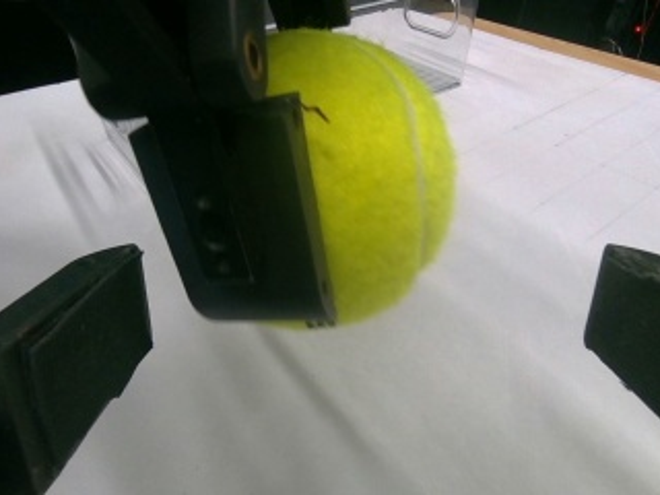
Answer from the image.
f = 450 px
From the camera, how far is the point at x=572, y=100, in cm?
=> ~32.4 cm.
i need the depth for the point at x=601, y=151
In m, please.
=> ~0.269 m.
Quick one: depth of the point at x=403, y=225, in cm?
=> ~8.4 cm.
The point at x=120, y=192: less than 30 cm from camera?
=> Yes.
